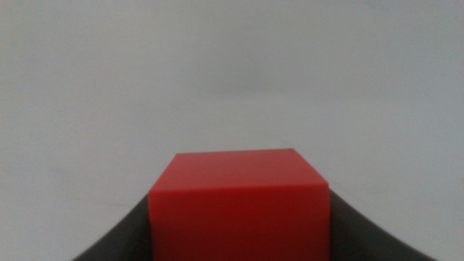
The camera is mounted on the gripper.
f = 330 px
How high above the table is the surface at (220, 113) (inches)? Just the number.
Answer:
0.0
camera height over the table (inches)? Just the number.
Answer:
8.9
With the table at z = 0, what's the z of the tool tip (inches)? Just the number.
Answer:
4.3
